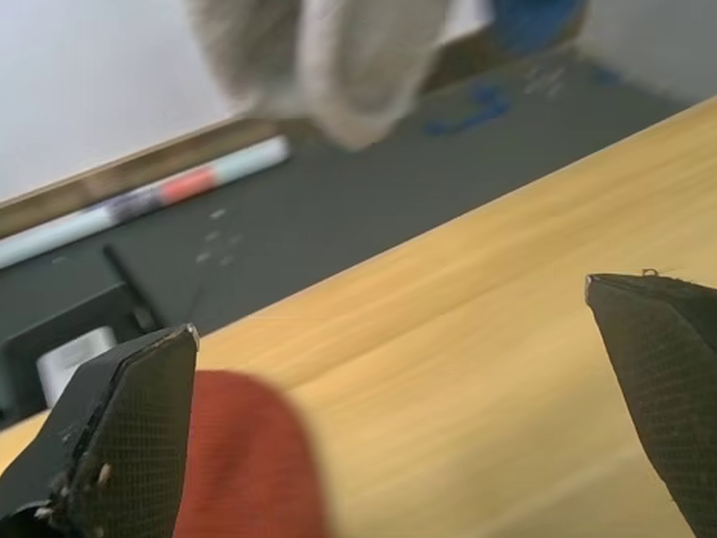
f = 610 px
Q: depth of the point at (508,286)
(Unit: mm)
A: Approximately 215 mm.
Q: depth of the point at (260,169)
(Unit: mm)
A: Approximately 1118 mm.
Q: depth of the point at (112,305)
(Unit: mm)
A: Approximately 894 mm.
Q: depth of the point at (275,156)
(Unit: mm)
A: Approximately 1111 mm.
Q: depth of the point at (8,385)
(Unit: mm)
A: Approximately 840 mm.
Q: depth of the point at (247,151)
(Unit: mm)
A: Approximately 1114 mm.
